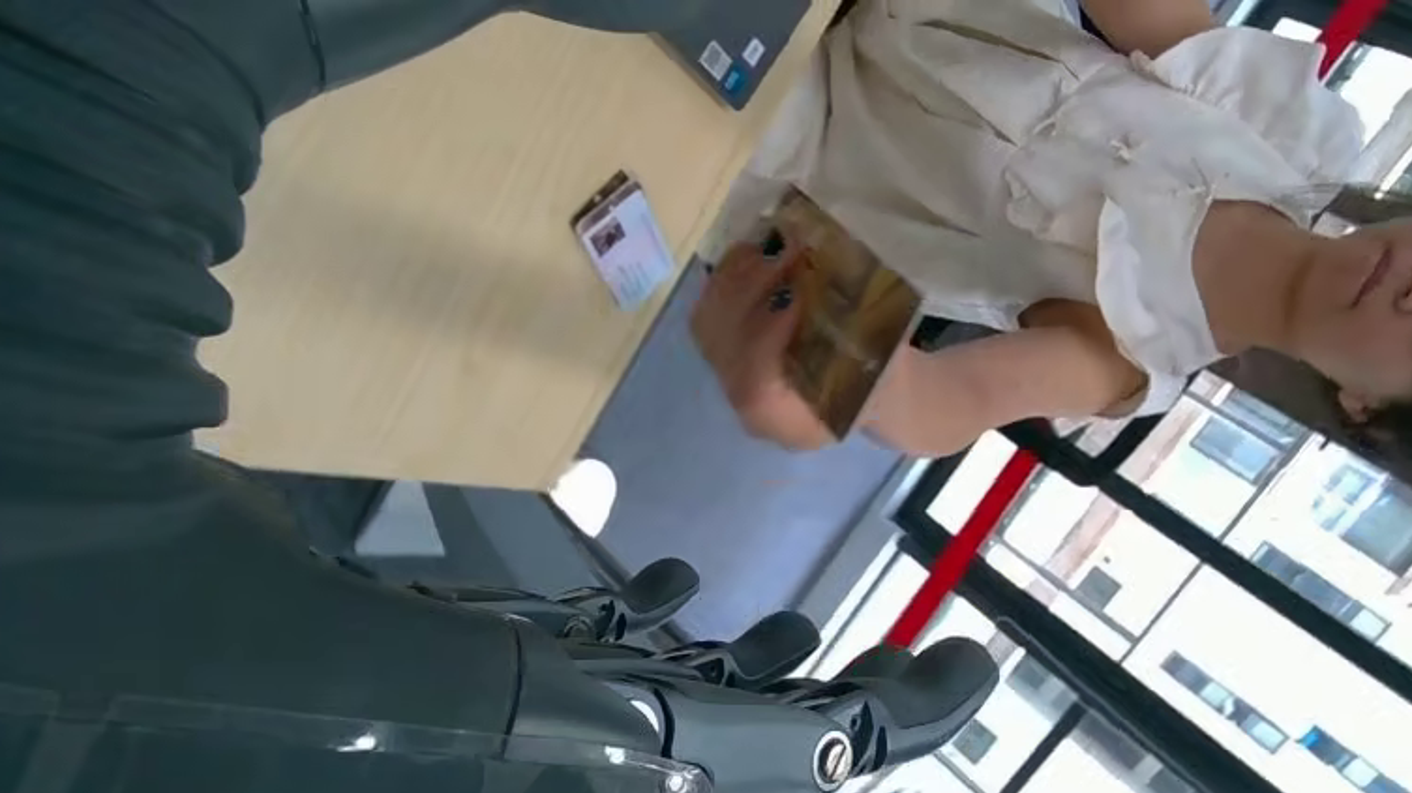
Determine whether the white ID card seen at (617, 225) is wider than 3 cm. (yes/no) yes
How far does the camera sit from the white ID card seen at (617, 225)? approx. 55.0 cm
